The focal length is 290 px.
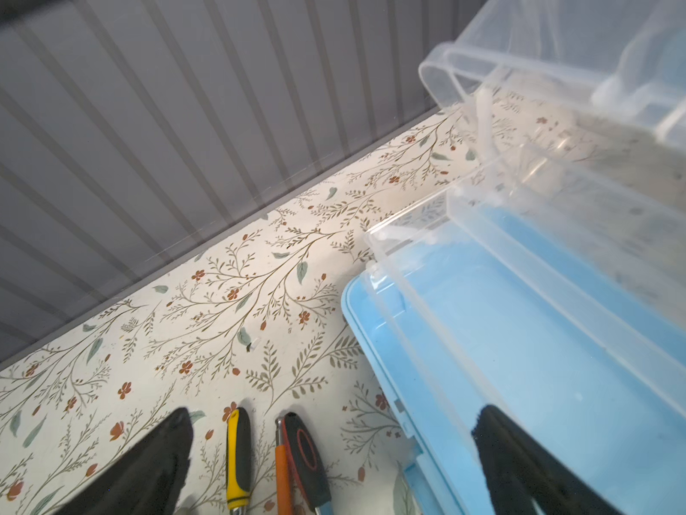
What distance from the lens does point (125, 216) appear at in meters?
0.393

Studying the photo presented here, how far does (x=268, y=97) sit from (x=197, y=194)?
0.166m

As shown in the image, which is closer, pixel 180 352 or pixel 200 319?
pixel 180 352

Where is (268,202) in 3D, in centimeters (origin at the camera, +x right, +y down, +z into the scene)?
(-12.7, -8.6, 48.5)

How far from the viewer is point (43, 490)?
0.872 ft

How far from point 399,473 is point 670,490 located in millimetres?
154

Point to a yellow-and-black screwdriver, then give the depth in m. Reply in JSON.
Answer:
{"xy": [238, 454], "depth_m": 0.229}

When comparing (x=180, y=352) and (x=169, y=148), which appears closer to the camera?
(x=180, y=352)

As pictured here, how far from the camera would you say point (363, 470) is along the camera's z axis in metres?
0.217

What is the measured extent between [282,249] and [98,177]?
0.796ft

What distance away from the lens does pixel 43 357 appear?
0.374 metres

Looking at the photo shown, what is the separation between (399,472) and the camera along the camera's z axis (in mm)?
211

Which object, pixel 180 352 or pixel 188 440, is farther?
pixel 180 352

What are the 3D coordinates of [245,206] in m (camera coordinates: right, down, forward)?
(-0.160, -0.078, 0.468)

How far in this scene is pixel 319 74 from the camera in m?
0.409

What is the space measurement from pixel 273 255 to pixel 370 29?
1.061 feet

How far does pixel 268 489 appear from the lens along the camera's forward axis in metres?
0.224

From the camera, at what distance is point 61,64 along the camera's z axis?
0.935 ft
